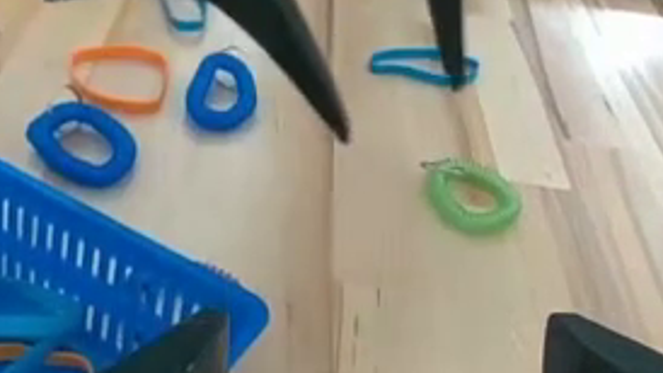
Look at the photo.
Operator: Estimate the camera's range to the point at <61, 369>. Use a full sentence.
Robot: The estimated depth of the point at <61, 369> from the camera is 282 millimetres.
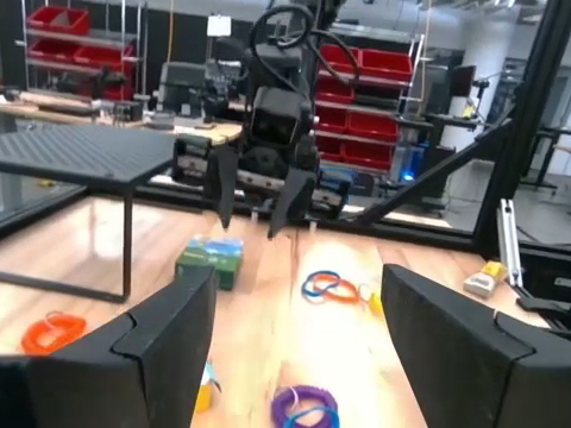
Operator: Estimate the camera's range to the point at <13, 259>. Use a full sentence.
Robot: The estimated depth of the point at <13, 259> from the camera is 451 millimetres.
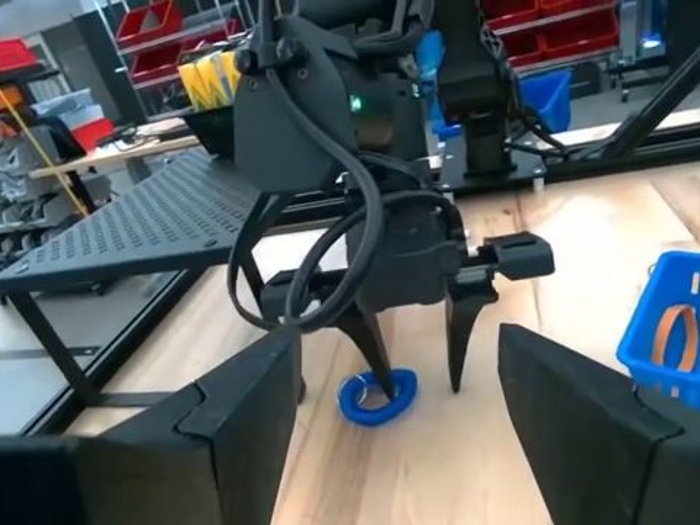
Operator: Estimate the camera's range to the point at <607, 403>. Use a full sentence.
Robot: The estimated depth of the point at <607, 403> from the camera is 67 millimetres.
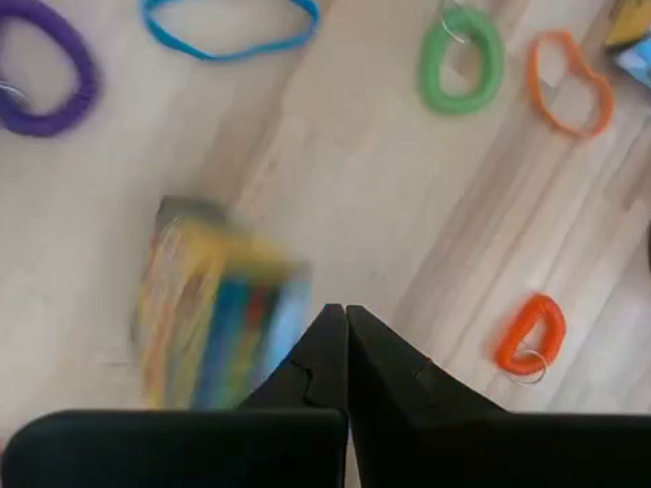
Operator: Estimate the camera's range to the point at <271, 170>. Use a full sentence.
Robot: The estimated depth of the point at <271, 170> from the camera is 214 millimetres.
